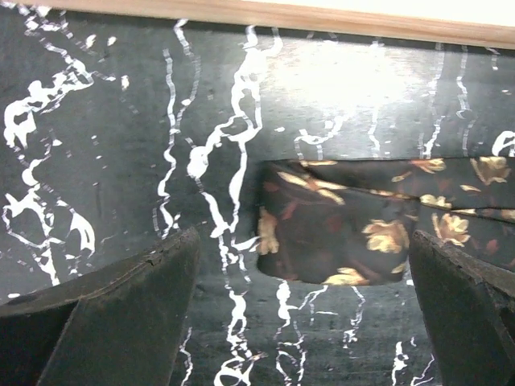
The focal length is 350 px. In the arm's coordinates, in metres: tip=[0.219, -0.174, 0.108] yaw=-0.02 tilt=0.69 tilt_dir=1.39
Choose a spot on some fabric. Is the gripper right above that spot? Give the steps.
Fabric: at (344, 209)
Spot straight below the gripper: (293, 213)
Error right in the image ~ 0.028 m
Error up in the image ~ 0.003 m
Image right, in the arm's axes = (cos(yaw), sin(yaw)) = (cos(-0.02), sin(-0.02)) = (1.000, -0.020)
Image up, in the arm's axes = (-sin(yaw), cos(yaw)) = (0.020, 1.000)
Move = error right * image right + error up * image up = 0.028 * (1.000, -0.020) + 0.003 * (0.020, 1.000) = (0.028, 0.002) m
New position = tip + move = (0.219, -0.174) + (0.028, 0.002) = (0.247, -0.172) m
Distance to move = sqrt(0.028**2 + 0.002**2) = 0.028 m
Lined up (within 0.02 m)? 0.028 >= 0.02, so no
